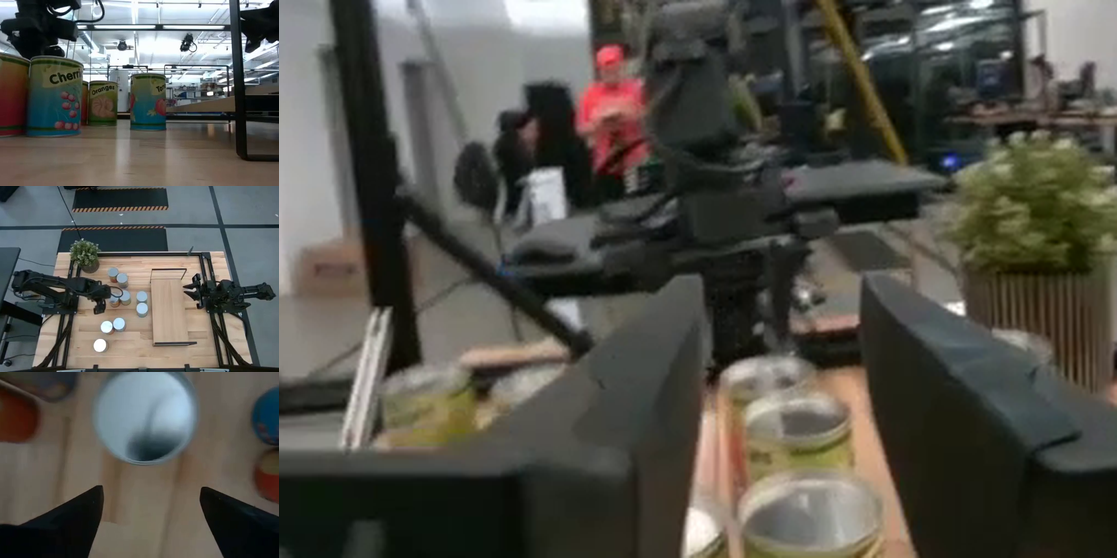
From the end effector fingertips to the little near (785,417) it is 34.5 centimetres.
